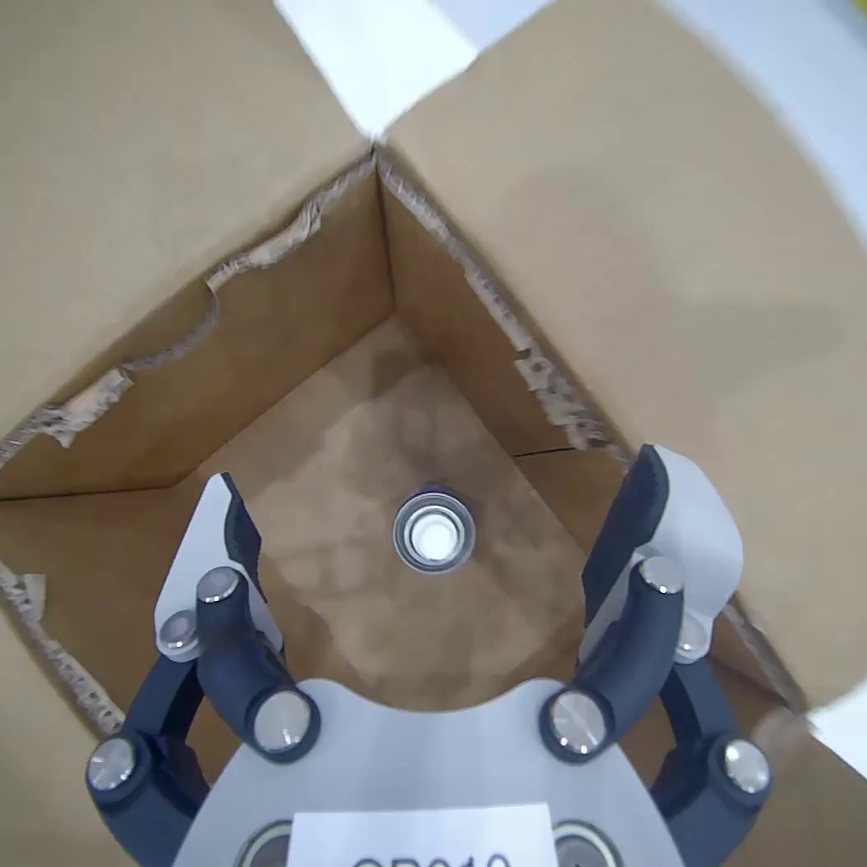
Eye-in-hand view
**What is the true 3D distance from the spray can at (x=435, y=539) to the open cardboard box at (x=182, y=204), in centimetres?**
17.9cm

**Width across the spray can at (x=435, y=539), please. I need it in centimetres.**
4.2cm

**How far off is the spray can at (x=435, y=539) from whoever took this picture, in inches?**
7.9in

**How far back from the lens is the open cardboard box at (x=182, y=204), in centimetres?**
14.8cm

